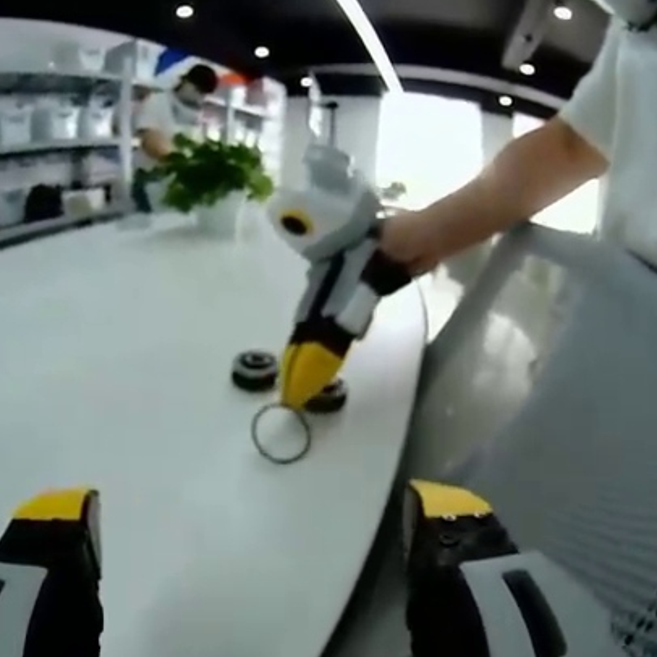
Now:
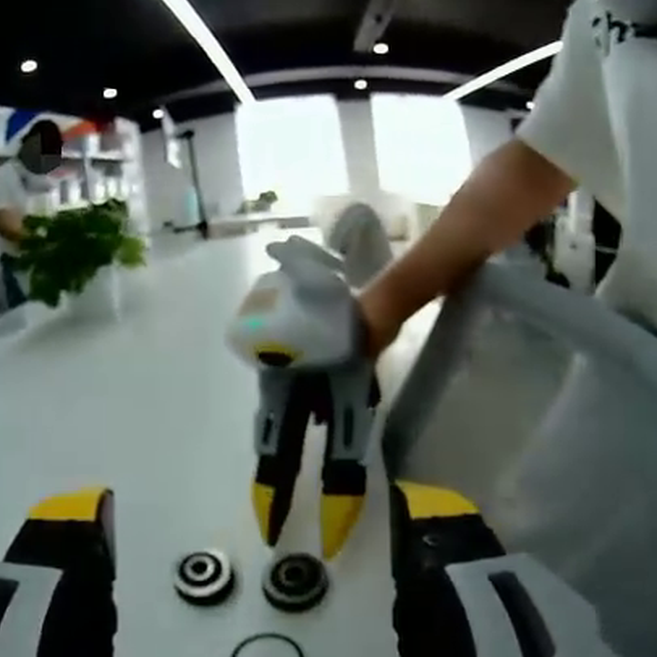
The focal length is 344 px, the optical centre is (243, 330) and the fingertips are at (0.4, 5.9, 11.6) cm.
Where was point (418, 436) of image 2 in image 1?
[446, 364]
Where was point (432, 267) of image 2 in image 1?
[470, 211]
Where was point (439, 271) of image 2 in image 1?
[477, 216]
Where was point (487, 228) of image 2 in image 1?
[522, 187]
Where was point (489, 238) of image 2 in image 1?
[523, 195]
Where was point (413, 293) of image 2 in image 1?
[452, 228]
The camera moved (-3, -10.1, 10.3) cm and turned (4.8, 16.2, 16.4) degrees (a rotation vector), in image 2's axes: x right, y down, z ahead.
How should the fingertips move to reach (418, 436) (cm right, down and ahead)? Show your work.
Same point in image 1: (446, 364)
Lens distortion: too large to triangulate
Depth ≈ 29.2 cm
Right of the camera ≈ 16.9 cm
Down from the camera ≈ 10.3 cm
From the fingertips = (right, down, depth) - fingertips = (16.9, 10.3, 29.2) - (0.4, 5.9, 11.6) = (16.5, 4.4, 17.6) cm
Between the fingers? no
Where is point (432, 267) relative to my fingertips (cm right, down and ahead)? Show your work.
Same point in image 1: (470, 211)
Lens distortion: too large to triangulate
Depth ≈ 25.7 cm
Right of the camera ≈ 16.0 cm
Down from the camera ≈ -5.3 cm
From the fingertips = (right, down, depth) - fingertips = (16.0, -5.3, 25.7) - (0.4, 5.9, 11.6) = (15.6, -11.2, 14.1) cm
Between the fingers? no
